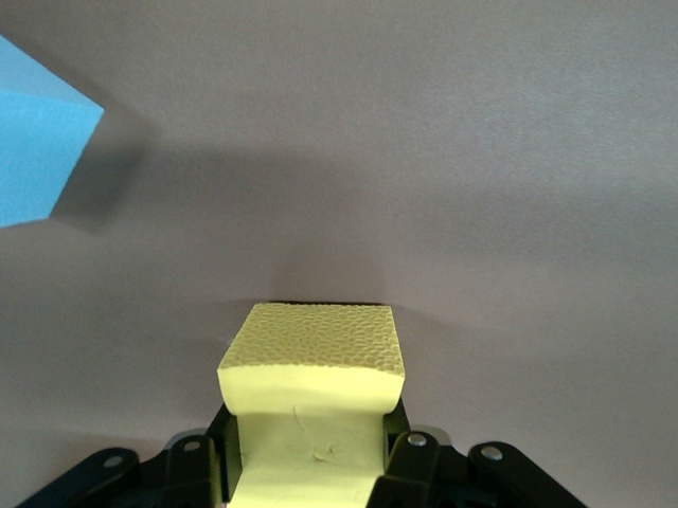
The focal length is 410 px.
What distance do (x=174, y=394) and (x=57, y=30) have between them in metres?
0.170

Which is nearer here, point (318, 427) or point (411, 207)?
point (318, 427)

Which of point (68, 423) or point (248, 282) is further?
point (68, 423)

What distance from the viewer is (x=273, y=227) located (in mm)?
182

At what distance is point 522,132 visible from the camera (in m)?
0.170

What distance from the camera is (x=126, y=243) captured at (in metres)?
0.189

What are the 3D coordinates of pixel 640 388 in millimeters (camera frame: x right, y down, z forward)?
(143, 64, 194)

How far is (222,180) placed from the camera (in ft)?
0.588

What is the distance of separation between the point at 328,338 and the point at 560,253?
0.112 meters

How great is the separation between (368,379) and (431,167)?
0.313ft

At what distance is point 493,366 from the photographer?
19.5 centimetres

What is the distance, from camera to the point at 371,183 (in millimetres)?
177

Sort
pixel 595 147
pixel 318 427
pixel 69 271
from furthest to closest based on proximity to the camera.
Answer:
pixel 69 271 > pixel 595 147 > pixel 318 427

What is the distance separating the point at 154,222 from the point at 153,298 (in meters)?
0.037

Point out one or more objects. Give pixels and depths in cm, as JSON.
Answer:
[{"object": "yellow block", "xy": [313, 393], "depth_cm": 12.5}]

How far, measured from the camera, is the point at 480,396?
200 mm

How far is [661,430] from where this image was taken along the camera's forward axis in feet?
0.653

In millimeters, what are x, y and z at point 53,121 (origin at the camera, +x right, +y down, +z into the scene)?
(-109, -51, 153)
